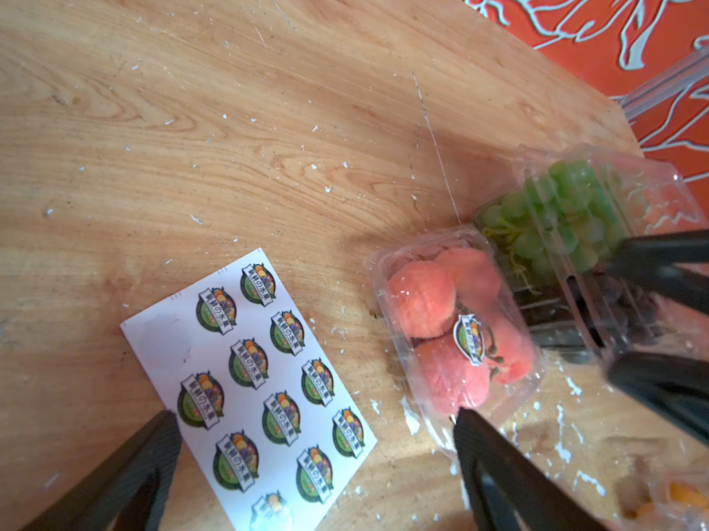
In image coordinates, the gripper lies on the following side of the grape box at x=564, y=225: left.
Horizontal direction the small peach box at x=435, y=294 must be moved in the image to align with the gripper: left.
